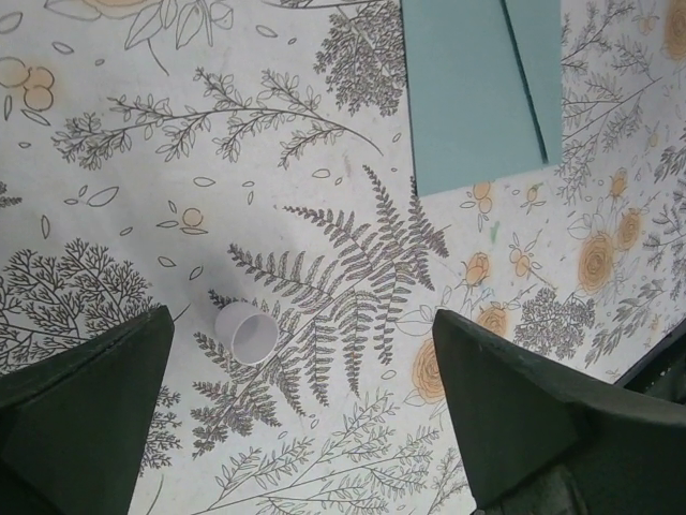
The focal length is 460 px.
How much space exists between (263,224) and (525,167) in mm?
160

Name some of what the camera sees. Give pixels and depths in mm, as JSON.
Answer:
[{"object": "small white cap", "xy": [248, 332], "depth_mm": 181}]

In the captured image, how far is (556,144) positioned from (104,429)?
271 millimetres

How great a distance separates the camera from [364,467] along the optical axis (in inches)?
9.46

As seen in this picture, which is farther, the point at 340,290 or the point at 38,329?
the point at 340,290

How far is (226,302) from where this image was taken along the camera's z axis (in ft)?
0.603

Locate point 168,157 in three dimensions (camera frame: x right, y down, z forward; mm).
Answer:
(-63, -36, 163)

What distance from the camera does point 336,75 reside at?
19.5 cm

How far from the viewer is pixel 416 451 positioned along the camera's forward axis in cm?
26.0

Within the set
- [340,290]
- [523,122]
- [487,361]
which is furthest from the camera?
[523,122]

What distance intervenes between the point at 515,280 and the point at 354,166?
134 mm

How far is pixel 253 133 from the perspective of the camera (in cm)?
17.9

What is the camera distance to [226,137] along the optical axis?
0.568 ft

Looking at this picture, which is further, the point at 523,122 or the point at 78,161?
the point at 523,122

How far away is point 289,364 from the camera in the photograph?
0.205 metres

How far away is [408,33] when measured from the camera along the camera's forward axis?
21.1cm

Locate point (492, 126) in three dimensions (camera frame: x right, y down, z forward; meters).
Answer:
(0.077, -0.068, 0.246)

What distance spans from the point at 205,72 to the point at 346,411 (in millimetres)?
165
